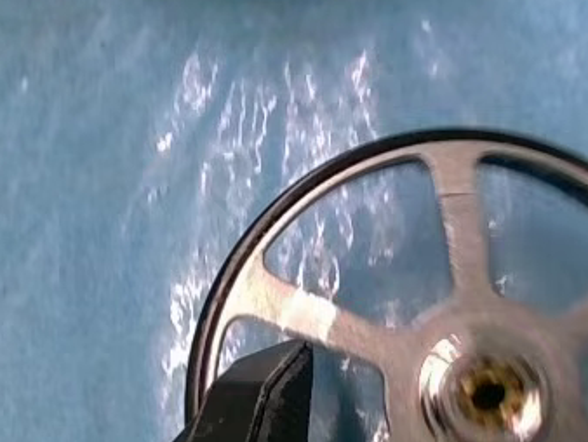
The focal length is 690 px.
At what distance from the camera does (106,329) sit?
0.144m

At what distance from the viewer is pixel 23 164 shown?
0.168 metres

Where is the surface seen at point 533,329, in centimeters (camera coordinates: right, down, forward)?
(3.4, 1.5, 9.2)

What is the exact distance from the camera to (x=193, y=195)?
153mm

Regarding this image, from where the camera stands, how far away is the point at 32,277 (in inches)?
6.05

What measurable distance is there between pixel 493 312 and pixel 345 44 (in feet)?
0.286

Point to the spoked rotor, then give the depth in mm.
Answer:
(475, 402), 90 mm

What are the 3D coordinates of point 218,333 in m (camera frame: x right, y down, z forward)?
(-0.011, 0.017, 0.103)

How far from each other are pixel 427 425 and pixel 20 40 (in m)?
0.145

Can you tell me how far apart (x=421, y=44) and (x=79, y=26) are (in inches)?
3.34

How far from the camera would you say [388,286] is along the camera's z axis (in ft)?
0.424

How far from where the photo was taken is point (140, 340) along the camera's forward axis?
141 mm

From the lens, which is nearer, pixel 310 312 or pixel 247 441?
pixel 247 441

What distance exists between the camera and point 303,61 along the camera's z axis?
162 millimetres

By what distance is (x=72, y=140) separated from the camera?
0.549ft

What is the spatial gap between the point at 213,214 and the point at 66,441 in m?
0.053

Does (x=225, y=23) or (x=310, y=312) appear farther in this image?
(x=225, y=23)
